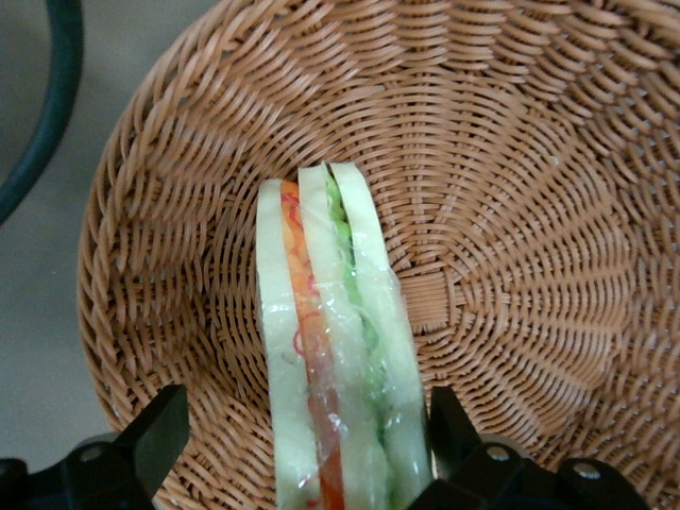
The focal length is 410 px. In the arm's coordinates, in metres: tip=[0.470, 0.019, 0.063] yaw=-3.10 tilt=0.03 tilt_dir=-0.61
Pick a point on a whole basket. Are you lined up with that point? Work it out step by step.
Whole basket: pixel (508, 126)
Spot straight below the gripper: (312, 392)
Gap right in the image ≈ 0.091 m
Gap up in the image ≈ 0.108 m
Image right, in the arm's axes = (cos(yaw), sin(yaw)) = (cos(-3.10), sin(-3.10)) = (-0.999, -0.042)
Image up, in the arm's axes = (-sin(yaw), cos(yaw)) = (0.042, -0.999)
Move = gap right × image right + gap up × image up = 0.091 × (-0.999, -0.042) + 0.108 × (0.042, -0.999) = (-0.086, -0.112) m
New position = tip + move = (0.470, 0.019) + (-0.086, -0.112) = (0.384, -0.093) m
Length of the move = √((-0.086)² + (-0.112)²) = 0.141 m
Lined up (within 0.02 m)? 0.141 ≥ 0.02, so no
